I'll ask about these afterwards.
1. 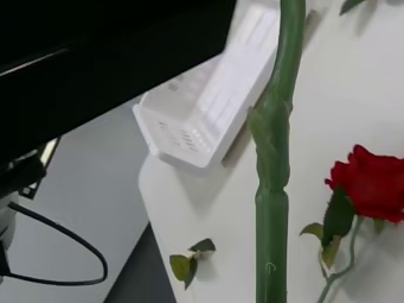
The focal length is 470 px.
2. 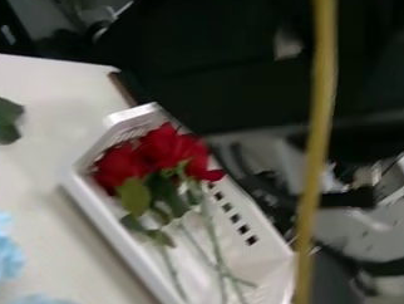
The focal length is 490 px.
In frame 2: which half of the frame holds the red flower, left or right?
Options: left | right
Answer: left
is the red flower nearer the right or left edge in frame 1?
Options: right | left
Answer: right
